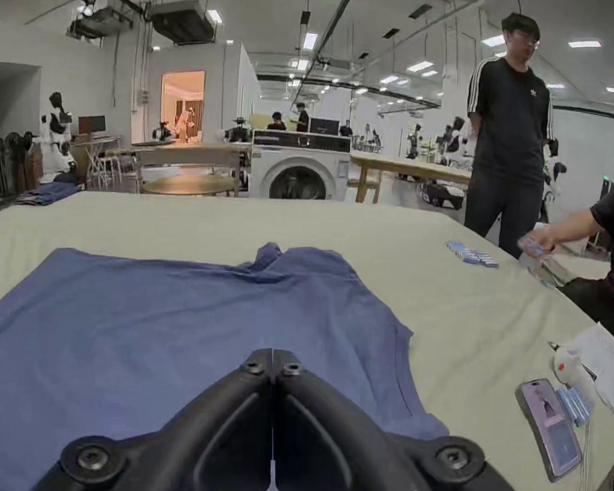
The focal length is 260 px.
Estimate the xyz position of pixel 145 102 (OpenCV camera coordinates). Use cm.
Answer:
(-381.2, -348.3, 481.4)

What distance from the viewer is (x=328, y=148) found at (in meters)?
1.437

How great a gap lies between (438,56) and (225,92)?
19.430ft

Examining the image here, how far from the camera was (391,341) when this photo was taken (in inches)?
12.99

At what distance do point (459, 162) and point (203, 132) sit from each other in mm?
5467

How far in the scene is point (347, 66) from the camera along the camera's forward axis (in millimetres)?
7160

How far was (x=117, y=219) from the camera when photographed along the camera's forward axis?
0.631 meters

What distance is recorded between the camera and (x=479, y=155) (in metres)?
1.127

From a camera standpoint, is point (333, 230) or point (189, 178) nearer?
point (333, 230)

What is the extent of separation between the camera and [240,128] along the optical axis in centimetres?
259.2

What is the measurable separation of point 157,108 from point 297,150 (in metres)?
5.812

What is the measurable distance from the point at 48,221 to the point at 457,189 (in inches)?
188.26

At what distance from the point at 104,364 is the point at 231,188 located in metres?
1.650

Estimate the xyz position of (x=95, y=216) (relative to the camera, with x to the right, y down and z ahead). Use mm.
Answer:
(-657, -88, 628)

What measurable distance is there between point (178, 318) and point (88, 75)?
6.413m

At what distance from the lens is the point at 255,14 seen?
19.065 ft

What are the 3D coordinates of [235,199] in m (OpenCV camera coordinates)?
(-0.280, -0.182, 0.984)

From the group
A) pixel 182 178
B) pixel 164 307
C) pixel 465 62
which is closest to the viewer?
pixel 164 307

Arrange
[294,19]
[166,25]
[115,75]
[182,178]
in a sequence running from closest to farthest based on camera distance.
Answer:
[182,178]
[166,25]
[115,75]
[294,19]

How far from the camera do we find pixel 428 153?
237.12 inches

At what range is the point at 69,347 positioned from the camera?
0.721ft

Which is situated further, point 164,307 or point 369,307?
point 369,307

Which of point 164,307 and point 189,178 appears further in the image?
point 189,178
